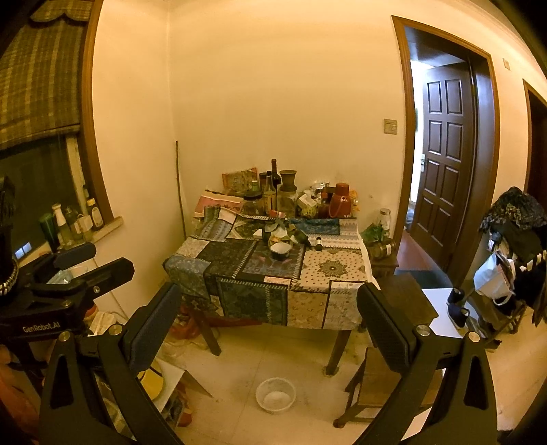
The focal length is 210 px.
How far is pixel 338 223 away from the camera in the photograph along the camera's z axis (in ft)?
2.962

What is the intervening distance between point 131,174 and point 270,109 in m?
0.874

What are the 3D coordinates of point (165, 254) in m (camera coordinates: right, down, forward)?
(-0.699, 0.193, 1.322)

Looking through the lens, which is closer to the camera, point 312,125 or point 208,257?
point 208,257

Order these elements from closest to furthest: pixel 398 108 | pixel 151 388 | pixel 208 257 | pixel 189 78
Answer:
1. pixel 151 388
2. pixel 208 257
3. pixel 398 108
4. pixel 189 78

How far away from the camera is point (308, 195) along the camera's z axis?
44.09 inches

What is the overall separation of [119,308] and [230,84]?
144.0 centimetres

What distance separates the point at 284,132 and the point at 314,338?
1.238 meters

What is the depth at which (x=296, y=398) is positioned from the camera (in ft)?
2.603

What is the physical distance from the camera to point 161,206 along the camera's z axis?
49.42 inches

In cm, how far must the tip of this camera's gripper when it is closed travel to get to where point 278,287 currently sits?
52.1

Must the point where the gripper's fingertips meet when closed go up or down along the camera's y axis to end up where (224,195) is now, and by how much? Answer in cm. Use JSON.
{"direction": "up", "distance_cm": 20.5}

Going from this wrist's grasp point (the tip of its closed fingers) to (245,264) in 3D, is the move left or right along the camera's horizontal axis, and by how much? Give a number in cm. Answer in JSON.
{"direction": "left", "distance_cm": 7.7}

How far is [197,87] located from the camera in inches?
42.51

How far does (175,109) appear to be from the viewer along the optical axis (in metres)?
1.177

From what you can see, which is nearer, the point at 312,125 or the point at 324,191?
the point at 324,191

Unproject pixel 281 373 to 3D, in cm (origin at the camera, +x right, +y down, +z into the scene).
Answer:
(7.8, 80.1, 94.3)

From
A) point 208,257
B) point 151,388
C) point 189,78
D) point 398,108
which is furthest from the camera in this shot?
point 189,78

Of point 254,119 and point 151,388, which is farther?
point 254,119

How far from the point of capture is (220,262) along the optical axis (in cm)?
74.9

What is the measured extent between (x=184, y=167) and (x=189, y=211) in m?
0.338

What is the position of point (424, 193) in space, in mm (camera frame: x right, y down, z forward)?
(1648, -349, 1736)

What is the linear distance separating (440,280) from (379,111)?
152.5 centimetres

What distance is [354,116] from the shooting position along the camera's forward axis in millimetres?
970

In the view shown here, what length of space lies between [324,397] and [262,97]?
5.459ft

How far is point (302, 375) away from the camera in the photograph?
0.921 m

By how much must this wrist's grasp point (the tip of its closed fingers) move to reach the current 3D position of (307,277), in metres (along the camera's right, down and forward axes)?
(0.125, 0.122, 0.508)
